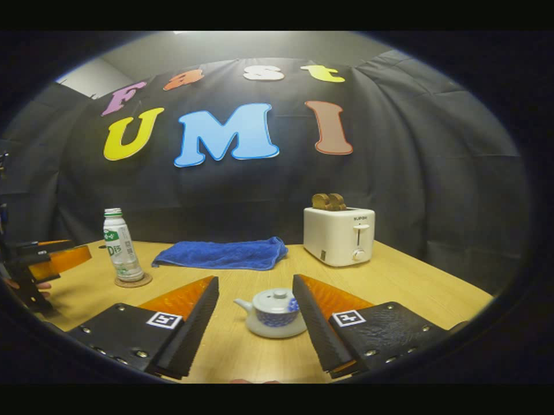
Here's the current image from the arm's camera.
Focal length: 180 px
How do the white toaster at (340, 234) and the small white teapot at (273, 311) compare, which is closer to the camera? small white teapot
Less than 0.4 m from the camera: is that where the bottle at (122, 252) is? yes
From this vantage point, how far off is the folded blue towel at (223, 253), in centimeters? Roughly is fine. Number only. 41
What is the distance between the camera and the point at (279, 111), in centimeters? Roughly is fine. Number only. 54
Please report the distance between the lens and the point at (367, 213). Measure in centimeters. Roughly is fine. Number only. 37
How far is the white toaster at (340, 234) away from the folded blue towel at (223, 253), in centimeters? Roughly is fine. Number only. 29
